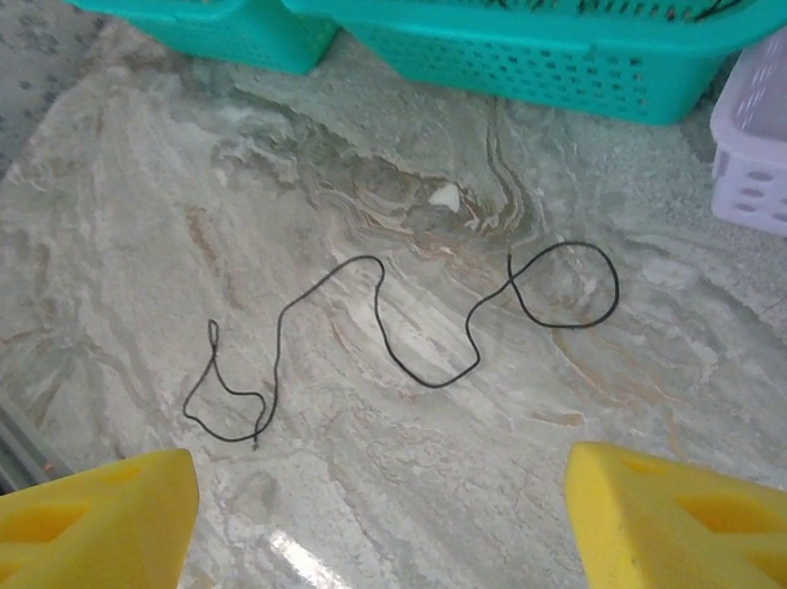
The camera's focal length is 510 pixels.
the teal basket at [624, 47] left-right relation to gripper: right
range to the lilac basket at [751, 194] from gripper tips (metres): 0.21
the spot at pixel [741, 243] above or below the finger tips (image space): above
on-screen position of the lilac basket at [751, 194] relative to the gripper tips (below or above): above
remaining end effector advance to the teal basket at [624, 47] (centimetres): 14
